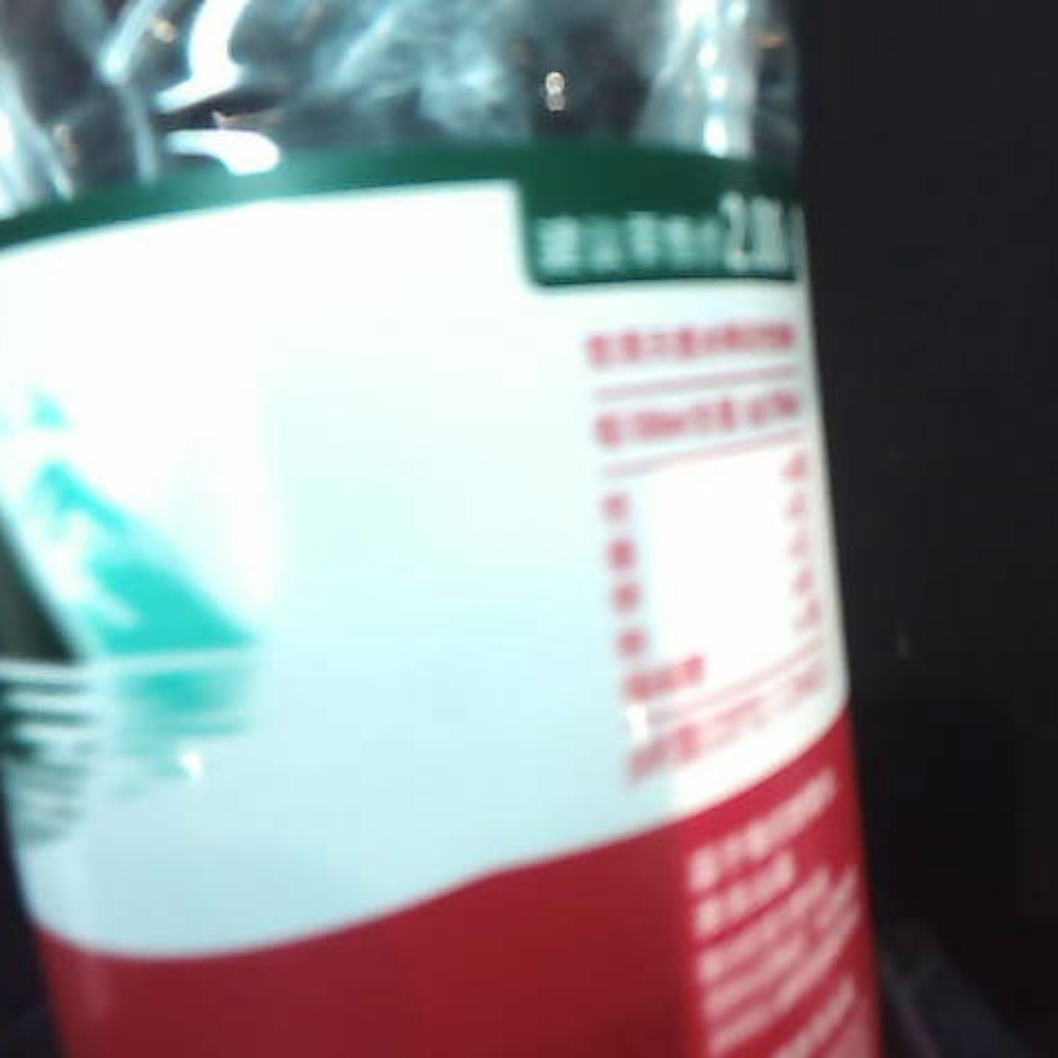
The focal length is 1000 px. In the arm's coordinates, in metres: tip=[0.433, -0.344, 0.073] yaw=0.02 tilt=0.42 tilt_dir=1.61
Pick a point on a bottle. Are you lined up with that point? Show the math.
Bottle: at (366, 347)
Spot straight below the gripper: (547, 848)
Error right in the image ≈ -0.008 m
Error up in the image ≈ 0.051 m
Image right, in the arm's axes = (cos(yaw), sin(yaw)) = (cos(0.02), sin(0.02)) = (1.000, 0.020)
Image up, in the arm's axes = (-sin(yaw), cos(yaw)) = (-0.020, 1.000)
Move = error right × image right + error up × image up = -0.008 × (1.000, 0.020) + 0.051 × (-0.020, 1.000) = (-0.009, 0.051) m
Goal = tip + move = (0.433, -0.344) + (-0.009, 0.051) = (0.424, -0.293) m
Length of the move = √((-0.009)² + 0.051²) = 0.052 m
Lined up (within 0.02 m)? 0.052 ≥ 0.02, so no
